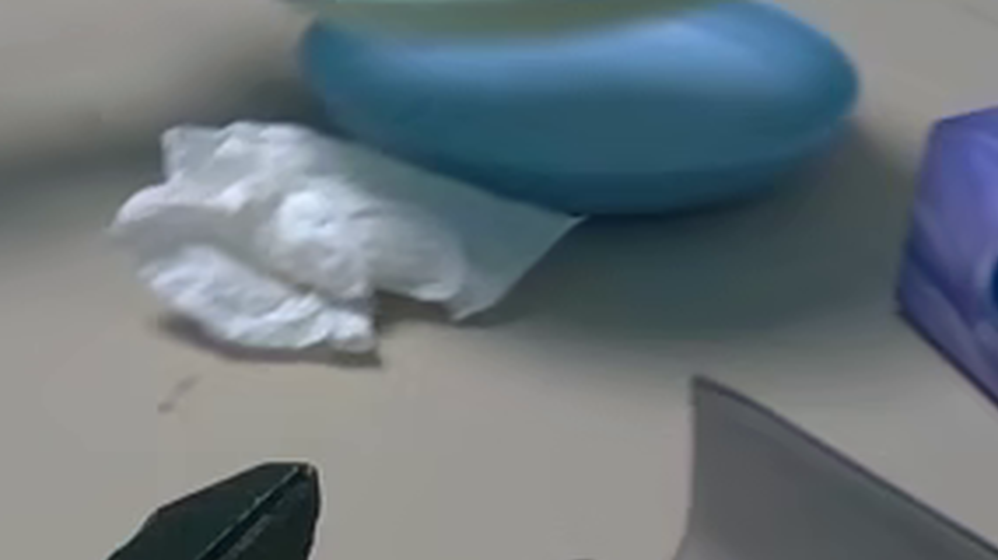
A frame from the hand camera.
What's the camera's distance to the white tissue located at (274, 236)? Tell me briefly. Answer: It's about 35.0cm away.
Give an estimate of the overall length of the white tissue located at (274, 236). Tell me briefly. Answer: I'd guess 9.2cm.
